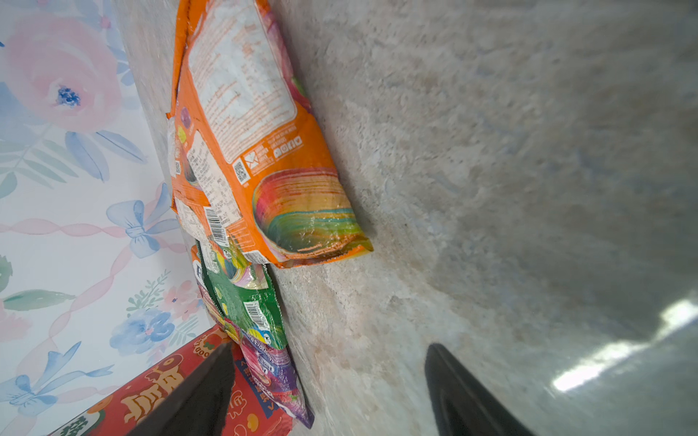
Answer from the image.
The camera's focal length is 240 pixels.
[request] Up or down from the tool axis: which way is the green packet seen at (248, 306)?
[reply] Down
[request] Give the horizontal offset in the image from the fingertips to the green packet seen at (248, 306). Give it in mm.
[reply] 80 mm left
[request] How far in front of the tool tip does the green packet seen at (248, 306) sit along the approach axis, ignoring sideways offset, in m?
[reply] Around 0.122 m
